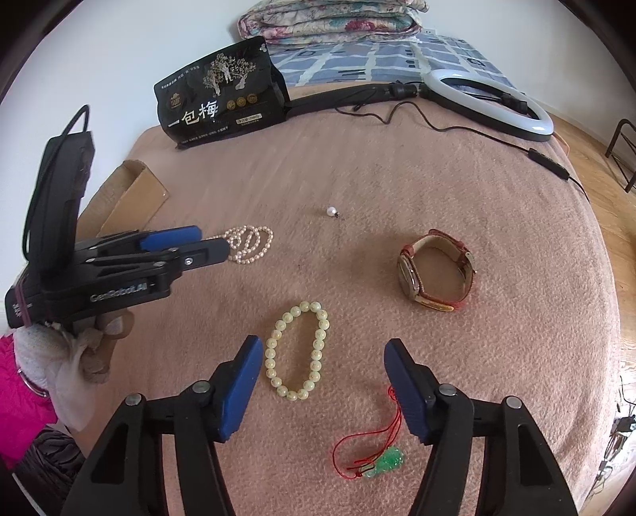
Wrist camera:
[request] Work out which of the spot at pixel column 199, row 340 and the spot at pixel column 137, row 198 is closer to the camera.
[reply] the spot at pixel column 199, row 340
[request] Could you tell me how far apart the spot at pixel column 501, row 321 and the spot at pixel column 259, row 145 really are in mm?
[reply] approximately 350 mm
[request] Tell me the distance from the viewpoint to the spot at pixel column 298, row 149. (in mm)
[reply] approximately 278 mm
